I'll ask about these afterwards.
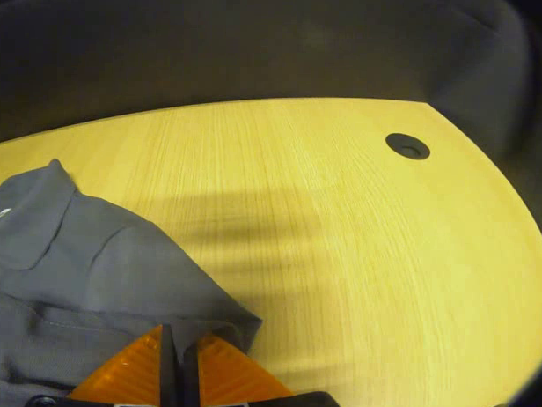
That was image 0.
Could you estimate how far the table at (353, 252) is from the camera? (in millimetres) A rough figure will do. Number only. 184
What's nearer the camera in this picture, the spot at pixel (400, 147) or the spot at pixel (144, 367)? spot at pixel (144, 367)
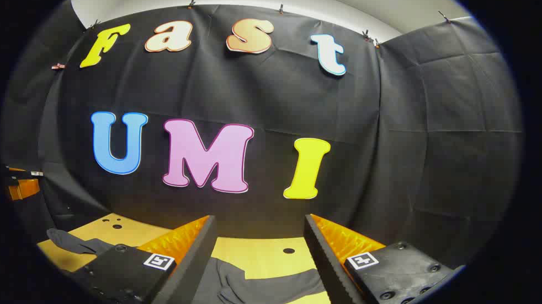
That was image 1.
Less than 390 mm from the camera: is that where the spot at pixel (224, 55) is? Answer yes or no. no
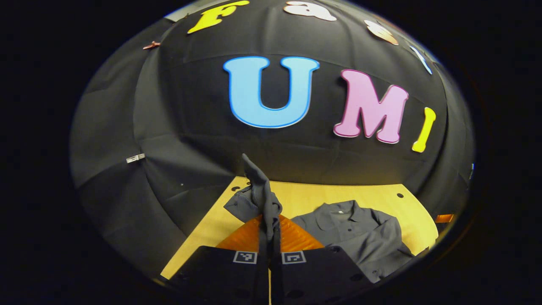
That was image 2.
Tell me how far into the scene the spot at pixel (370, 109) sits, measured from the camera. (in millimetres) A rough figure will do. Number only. 398
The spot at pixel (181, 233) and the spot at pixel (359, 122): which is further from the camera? spot at pixel (181, 233)
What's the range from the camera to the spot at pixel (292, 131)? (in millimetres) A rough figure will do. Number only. 503
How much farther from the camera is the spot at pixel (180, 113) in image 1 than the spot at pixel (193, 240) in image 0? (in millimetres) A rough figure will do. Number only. 423
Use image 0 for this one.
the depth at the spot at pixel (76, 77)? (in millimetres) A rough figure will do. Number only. 262
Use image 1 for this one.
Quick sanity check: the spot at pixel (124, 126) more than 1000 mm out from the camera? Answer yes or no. no
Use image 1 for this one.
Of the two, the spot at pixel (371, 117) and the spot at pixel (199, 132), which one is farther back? spot at pixel (371, 117)
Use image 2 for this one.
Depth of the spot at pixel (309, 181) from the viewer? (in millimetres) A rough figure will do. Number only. 637
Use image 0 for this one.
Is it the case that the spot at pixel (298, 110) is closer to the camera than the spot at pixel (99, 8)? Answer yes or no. no
